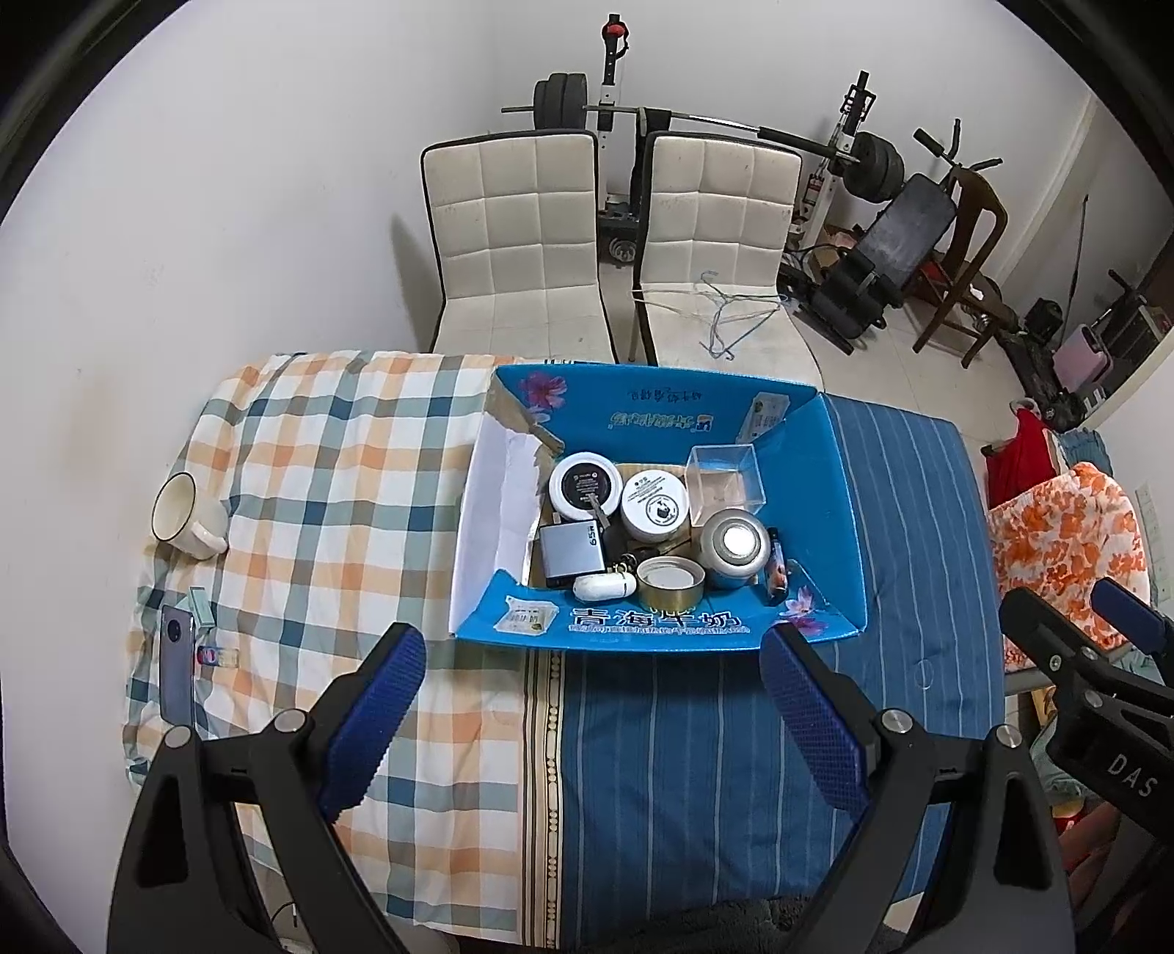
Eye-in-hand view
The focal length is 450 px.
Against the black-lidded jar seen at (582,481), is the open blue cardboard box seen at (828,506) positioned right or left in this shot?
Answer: right
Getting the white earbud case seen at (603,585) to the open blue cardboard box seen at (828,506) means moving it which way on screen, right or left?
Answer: right
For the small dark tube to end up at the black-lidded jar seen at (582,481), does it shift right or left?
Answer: left
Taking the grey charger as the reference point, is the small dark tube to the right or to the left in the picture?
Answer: right
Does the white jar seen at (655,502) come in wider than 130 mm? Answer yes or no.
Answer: no
